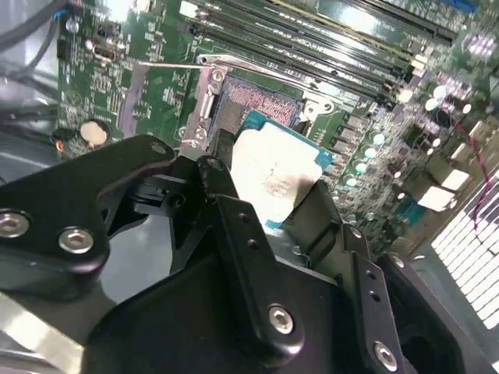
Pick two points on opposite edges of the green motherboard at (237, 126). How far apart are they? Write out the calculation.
Real size ≈ 32.5 cm
Opposite edges: (58, 126), (493, 126)
Size in pixels = 493 - 58 = 435 px
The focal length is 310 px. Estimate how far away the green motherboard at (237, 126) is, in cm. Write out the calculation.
Depth = focal length · real size / size in pixels = 310 · 32.5 / 435 = 23.2 cm
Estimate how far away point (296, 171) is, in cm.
14.3
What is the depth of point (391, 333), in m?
0.075
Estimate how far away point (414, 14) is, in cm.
18.9
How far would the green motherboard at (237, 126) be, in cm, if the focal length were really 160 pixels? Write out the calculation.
Depth = focal length · real size / size in pixels = 160 · 32.5 / 435 = 12.0 cm
